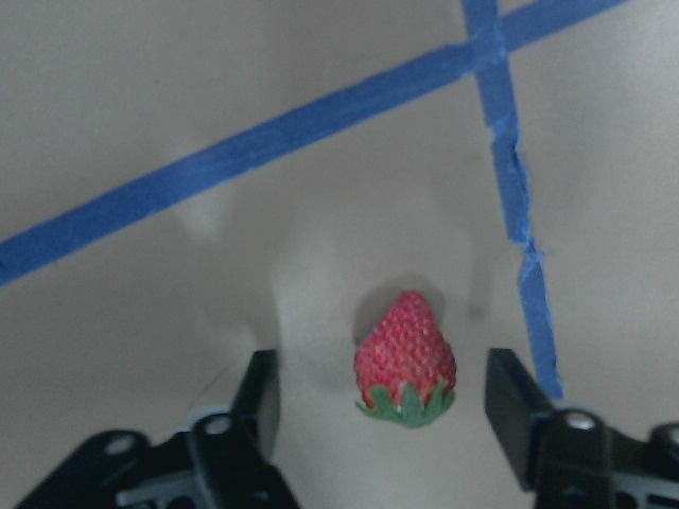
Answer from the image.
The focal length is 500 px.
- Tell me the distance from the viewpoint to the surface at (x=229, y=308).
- 14.4 centimetres
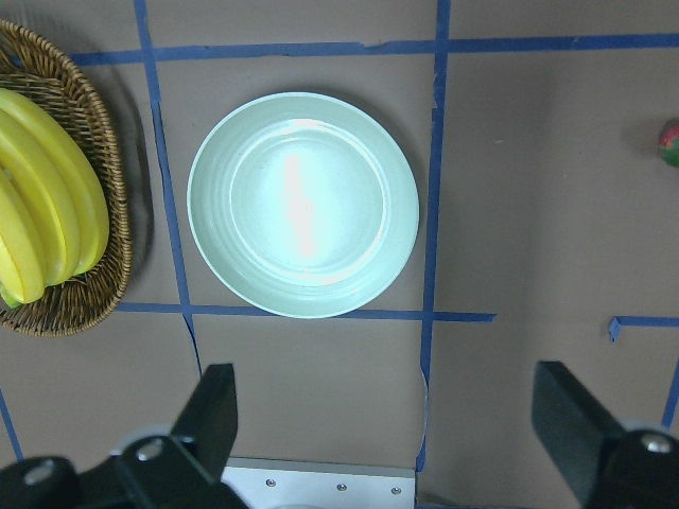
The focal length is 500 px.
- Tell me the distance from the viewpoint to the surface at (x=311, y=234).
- 44.2 centimetres
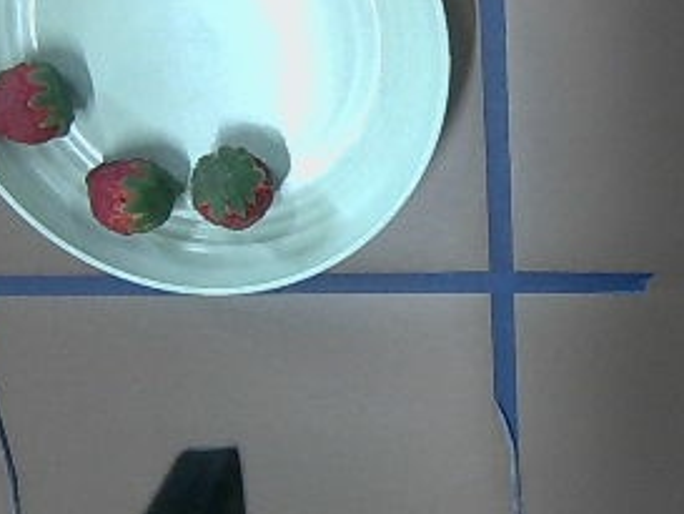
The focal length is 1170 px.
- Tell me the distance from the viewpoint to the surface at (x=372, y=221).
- 45.9 centimetres
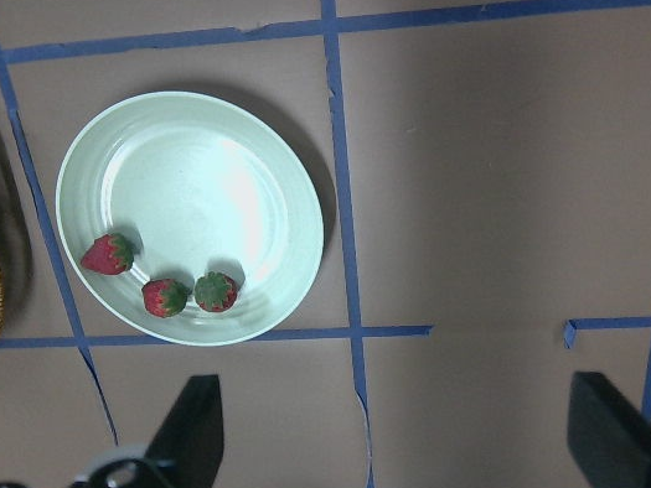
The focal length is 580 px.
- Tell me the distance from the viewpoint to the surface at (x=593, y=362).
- 45.8 centimetres
